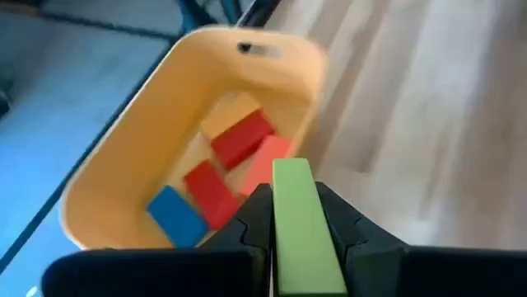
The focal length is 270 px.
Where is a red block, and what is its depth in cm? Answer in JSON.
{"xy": [218, 205], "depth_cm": 22.5}
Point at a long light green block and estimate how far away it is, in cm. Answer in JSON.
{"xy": [310, 273], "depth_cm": 6.2}
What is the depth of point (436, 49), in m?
0.259
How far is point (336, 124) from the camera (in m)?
0.250
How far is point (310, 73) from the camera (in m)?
0.218
